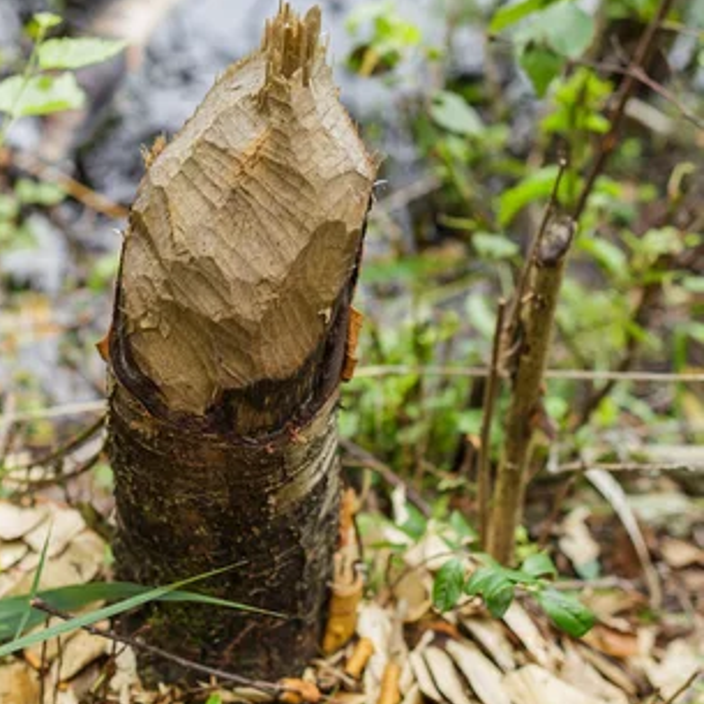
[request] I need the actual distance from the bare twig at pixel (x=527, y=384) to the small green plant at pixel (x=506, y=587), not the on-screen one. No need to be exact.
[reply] ~18 cm
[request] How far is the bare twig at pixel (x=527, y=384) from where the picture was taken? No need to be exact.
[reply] ~88 cm
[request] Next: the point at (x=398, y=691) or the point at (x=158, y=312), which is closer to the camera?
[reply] the point at (x=158, y=312)
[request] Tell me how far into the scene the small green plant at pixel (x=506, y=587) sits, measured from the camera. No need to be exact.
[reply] ~74 cm
